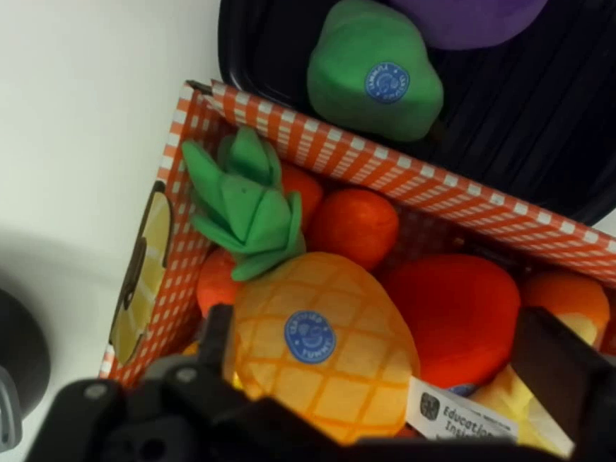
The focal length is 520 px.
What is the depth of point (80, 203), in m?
0.337
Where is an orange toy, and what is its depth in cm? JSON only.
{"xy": [329, 347], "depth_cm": 21.2}
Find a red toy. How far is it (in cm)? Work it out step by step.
Pixel: (453, 318)
Opposite edges: (437, 255), (488, 379)
Span in the image = √((488 − 437)² + (379 − 255)²) = 134 px
Real span ≈ 6.7 cm
Depth = focal length × real span ÷ span in the image = 520 × 6.7 ÷ 134 = 26.0 cm
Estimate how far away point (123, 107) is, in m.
0.318
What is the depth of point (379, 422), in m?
0.209
